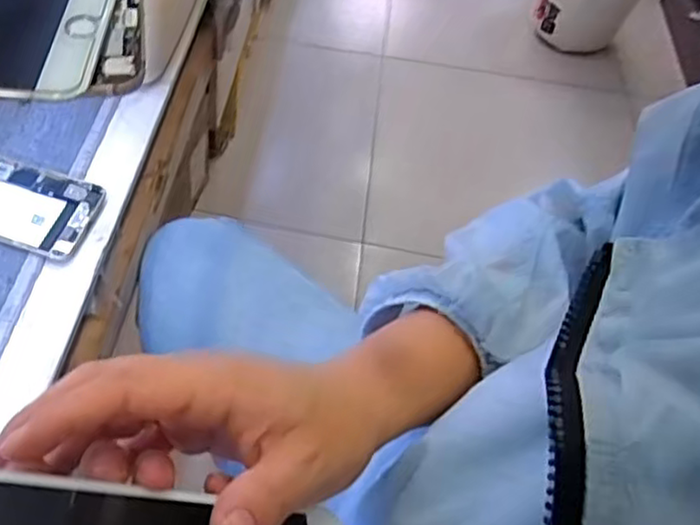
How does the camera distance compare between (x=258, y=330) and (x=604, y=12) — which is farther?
(x=604, y=12)

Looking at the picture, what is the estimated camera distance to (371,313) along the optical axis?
0.371m

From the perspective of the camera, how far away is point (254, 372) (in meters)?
0.258

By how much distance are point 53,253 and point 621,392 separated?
405 millimetres

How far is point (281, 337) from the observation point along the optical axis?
54.5 centimetres

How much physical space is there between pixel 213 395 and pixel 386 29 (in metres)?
1.718

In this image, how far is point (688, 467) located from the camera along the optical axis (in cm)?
18.2

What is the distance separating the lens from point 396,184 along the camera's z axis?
1768 millimetres

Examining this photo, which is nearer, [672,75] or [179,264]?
[179,264]

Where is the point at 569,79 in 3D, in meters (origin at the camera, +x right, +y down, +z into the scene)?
(0.522, -0.455, 1.696)

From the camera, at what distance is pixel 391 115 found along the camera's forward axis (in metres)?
1.694

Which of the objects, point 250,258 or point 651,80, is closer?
point 250,258

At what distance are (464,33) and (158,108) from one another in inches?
54.38

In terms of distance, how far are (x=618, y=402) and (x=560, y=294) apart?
0.439 ft

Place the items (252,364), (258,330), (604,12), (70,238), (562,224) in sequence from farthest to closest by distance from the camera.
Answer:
(604,12), (258,330), (70,238), (562,224), (252,364)

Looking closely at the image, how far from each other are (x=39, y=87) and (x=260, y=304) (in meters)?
0.378

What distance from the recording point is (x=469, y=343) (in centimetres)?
32.0

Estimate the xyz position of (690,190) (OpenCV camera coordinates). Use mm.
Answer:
(130, -31, 288)

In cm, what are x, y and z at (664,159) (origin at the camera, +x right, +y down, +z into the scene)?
(12.3, -4.3, 28.9)

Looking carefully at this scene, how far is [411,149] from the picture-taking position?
5.705 ft

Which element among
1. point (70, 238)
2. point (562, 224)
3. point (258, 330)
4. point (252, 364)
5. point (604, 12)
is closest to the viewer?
point (252, 364)

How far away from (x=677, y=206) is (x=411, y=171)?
147.8 centimetres

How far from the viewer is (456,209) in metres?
1.789
